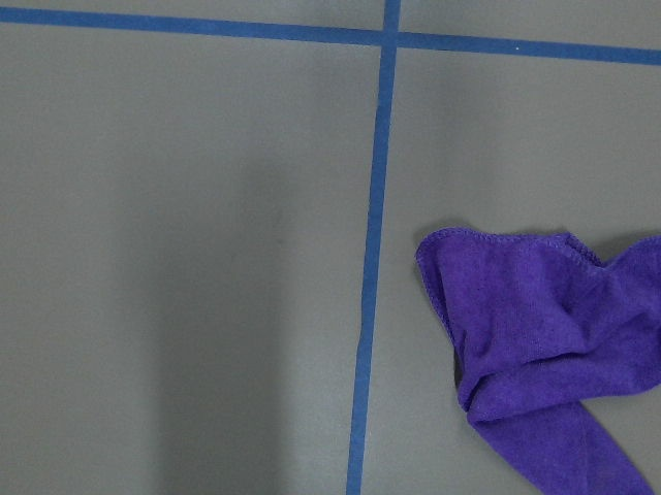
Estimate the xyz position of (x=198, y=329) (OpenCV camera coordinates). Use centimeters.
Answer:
(-9.0, 5.7, 32.5)

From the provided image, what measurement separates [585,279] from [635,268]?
3.4 cm

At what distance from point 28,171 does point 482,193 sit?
30.6cm

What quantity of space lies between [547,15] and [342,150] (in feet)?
0.524

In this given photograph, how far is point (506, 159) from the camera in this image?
1.039ft

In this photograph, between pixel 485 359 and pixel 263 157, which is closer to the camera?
pixel 485 359

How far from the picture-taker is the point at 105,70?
0.318m

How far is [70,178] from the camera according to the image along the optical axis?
12.65 inches

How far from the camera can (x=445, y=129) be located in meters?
0.316

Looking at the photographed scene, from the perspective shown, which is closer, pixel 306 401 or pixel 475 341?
pixel 475 341

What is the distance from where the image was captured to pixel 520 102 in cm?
31.4

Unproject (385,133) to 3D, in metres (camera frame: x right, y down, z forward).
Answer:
(0.036, -0.075, 0.317)

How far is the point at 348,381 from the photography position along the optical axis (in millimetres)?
325

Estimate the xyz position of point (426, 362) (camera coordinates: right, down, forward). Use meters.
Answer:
(0.064, 0.079, 0.324)

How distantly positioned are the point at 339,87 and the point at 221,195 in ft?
0.349

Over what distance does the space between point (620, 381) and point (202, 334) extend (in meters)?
0.271

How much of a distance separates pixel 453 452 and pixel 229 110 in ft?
0.907

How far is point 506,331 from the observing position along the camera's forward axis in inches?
11.45

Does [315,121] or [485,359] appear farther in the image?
[315,121]

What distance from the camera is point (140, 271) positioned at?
0.323 meters

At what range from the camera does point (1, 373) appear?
0.328 meters
